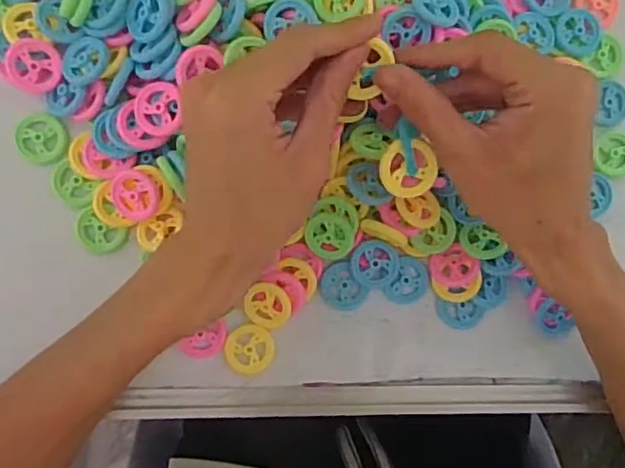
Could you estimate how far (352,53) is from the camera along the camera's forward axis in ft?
0.824

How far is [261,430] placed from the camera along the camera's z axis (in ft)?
1.625

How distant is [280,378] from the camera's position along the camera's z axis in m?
0.357

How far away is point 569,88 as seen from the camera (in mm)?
234

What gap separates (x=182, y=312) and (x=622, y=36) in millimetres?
356

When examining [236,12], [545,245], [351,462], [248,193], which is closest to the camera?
[248,193]

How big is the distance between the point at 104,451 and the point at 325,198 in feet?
2.004

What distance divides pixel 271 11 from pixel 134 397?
23.7 centimetres

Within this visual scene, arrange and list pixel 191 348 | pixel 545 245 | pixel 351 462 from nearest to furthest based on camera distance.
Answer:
pixel 545 245 < pixel 191 348 < pixel 351 462

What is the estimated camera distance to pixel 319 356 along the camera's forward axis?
0.358 m

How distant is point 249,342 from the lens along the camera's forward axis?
353 millimetres

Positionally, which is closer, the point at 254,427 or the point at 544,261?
the point at 544,261

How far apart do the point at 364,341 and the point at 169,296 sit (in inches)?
5.55

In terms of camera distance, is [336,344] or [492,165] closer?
[492,165]

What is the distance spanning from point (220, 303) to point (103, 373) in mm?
70

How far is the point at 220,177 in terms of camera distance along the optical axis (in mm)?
238

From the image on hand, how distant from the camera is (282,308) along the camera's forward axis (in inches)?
13.65

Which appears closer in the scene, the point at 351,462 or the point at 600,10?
the point at 600,10

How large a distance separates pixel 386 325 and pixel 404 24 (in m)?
0.181

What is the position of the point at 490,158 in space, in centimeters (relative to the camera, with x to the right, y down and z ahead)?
(8.0, -3.4, 25.8)

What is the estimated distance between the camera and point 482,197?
0.884 feet

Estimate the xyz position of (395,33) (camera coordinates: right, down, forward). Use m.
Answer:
(0.048, -0.116, 0.333)

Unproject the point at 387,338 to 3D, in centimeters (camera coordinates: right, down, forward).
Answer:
(4.7, 6.5, 35.8)
